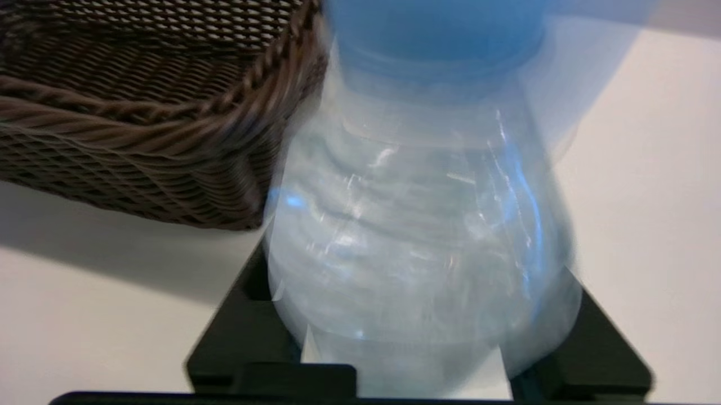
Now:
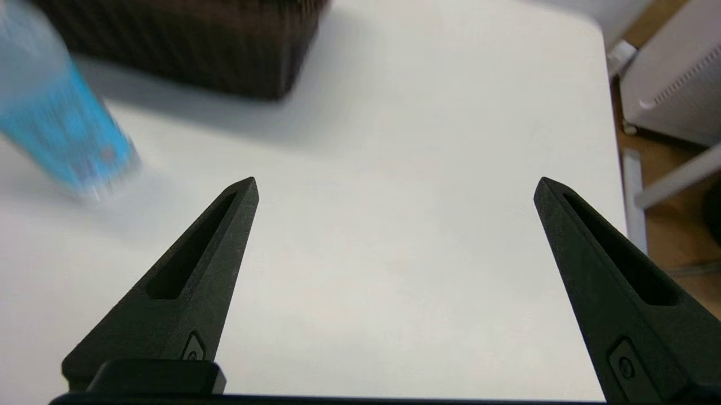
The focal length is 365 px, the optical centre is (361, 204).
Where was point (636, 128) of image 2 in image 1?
out of view
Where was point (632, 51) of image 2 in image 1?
out of view
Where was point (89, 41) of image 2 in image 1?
out of view
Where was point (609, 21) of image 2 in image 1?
out of view
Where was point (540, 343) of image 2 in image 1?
out of view
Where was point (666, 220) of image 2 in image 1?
out of view
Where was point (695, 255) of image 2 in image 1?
out of view
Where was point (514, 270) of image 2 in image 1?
out of view
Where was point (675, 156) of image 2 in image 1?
out of view
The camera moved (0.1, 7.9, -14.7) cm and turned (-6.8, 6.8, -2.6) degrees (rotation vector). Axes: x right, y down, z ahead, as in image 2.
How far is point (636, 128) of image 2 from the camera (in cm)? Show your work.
Same point in image 1: out of view, so can't triangulate
Estimated depth ≈ 145.9 cm
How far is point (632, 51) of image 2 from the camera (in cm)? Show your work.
Same point in image 1: out of view, so can't triangulate
Estimated depth ≈ 149.7 cm
